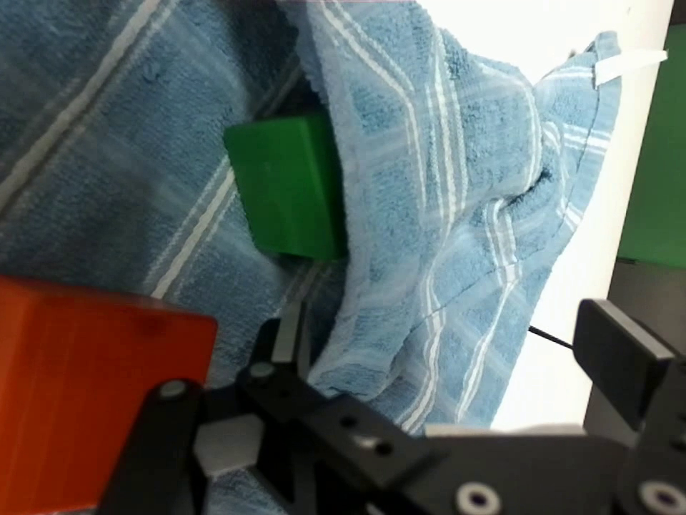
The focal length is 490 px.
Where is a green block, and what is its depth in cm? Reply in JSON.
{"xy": [283, 156], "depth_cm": 16.8}
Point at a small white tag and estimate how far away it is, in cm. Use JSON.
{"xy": [632, 59], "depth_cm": 33.1}
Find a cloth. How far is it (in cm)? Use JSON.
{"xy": [64, 179], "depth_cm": 15.1}
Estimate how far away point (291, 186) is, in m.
0.171
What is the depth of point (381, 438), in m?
0.086
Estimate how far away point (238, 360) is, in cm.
20.7
